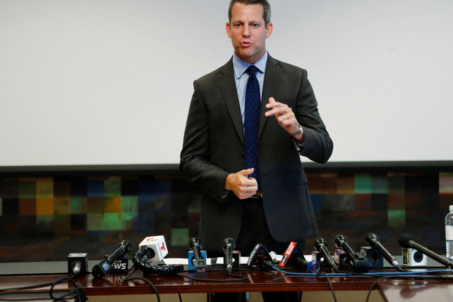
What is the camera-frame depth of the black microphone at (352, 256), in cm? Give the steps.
Edges: (334, 238), (367, 271)
Physical size across the view ≈ 16.1 cm
Size in pixels = √((367 - 334)² + (271 - 238)²) = 47 px
Focal length ≈ 1280 px
Depth = focal length × physical size / size in pixels = 1280 × 16.1 / 47 = 438.5 cm
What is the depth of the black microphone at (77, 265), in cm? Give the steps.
Edges: (77, 253), (77, 276)
Physical size across the view ≈ 7.9 cm
Size in pixels = 276 - 253 = 23 px
Depth = focal length × physical size / size in pixels = 1280 × 7.9 / 23 = 439.7 cm
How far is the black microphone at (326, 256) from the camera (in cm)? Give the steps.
Edges: (319, 237), (335, 272)
Physical size across the view ≈ 13.2 cm
Size in pixels = √((335 - 319)² + (272 - 237)²) = 38 px
Depth = focal length × physical size / size in pixels = 1280 × 13.2 / 38 = 444.6 cm
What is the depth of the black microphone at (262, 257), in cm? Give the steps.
Edges: (246, 263), (273, 263)
Physical size across the view ≈ 9.4 cm
Size in pixels = 273 - 246 = 27 px
Depth = focal length × physical size / size in pixels = 1280 × 9.4 / 27 = 445.6 cm
